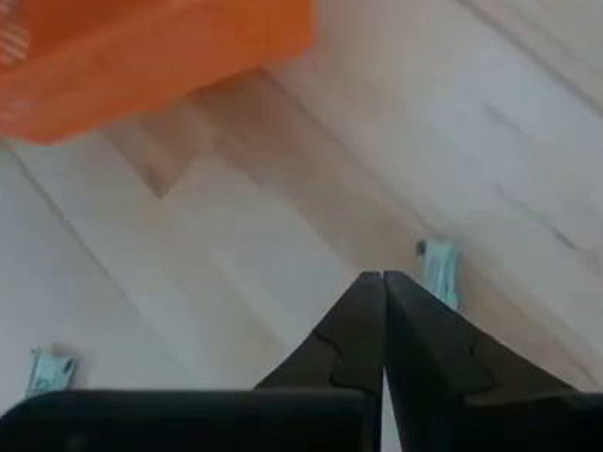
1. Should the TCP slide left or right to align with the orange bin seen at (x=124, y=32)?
left
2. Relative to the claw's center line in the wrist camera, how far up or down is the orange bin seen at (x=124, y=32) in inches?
up: 2 inches
